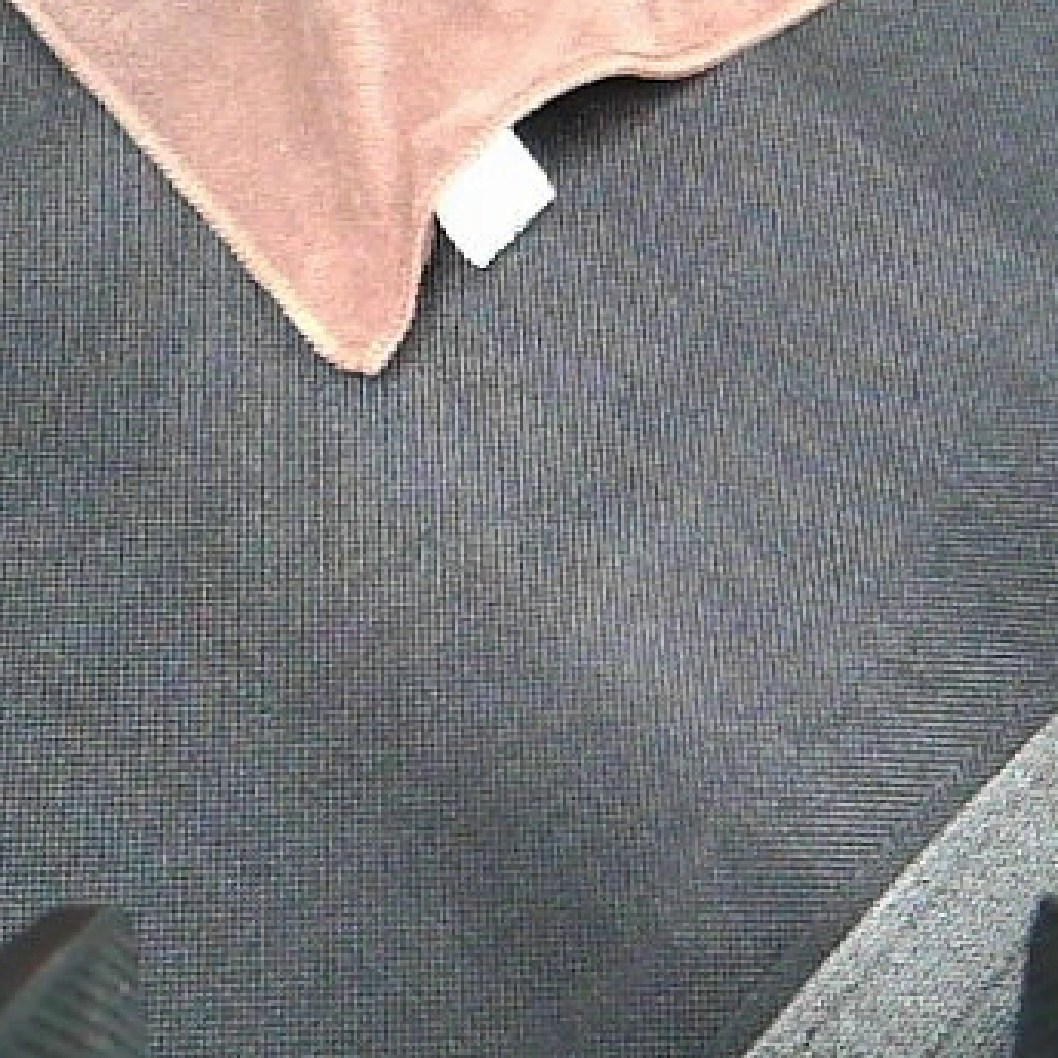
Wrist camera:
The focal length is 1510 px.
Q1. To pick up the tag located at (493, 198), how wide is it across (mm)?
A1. 29mm

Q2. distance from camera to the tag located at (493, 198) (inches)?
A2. 14.8in

